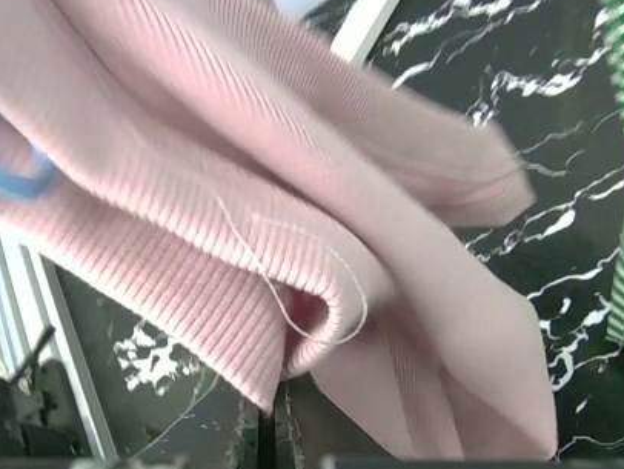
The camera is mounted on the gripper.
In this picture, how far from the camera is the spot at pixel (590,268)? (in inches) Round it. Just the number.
17

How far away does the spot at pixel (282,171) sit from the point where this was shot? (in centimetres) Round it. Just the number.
12

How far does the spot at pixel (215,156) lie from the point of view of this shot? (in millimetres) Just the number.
114

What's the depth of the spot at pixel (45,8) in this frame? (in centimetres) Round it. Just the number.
10

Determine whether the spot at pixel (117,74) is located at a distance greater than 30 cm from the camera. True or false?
false

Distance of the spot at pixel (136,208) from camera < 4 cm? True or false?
false

